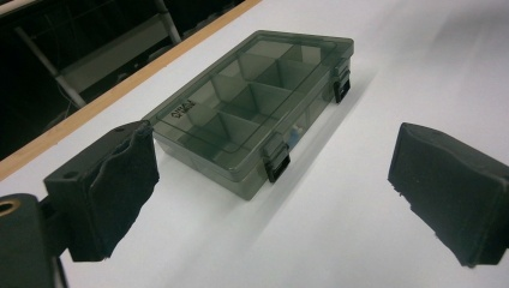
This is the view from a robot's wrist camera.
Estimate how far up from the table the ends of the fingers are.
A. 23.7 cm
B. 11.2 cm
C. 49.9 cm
B.
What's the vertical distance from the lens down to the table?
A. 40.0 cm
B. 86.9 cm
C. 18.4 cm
C.
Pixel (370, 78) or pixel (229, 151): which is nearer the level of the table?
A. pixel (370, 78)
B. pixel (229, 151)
A.
